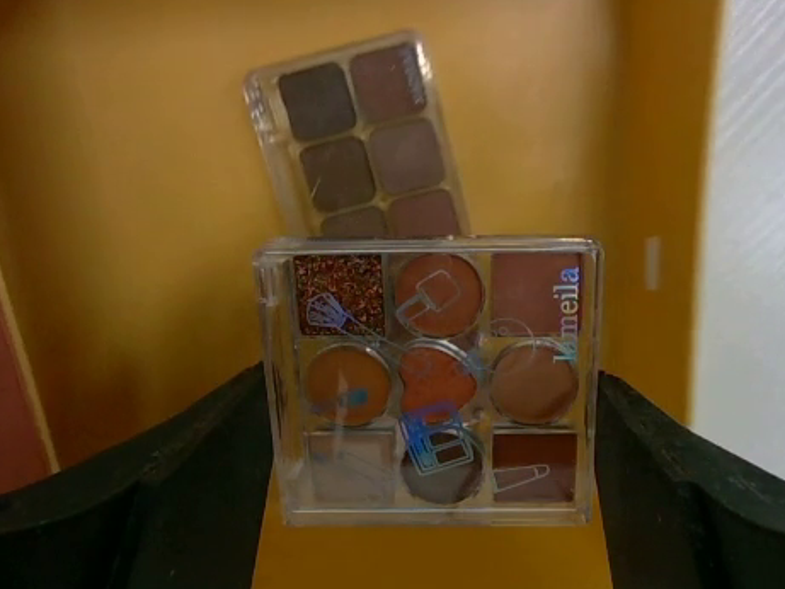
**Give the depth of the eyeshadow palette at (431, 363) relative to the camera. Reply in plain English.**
The distance from the camera to the eyeshadow palette at (431, 363) is 13.2 cm.

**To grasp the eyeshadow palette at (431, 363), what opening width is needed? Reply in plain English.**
In reality, the eyeshadow palette at (431, 363) is 6.6 cm wide.

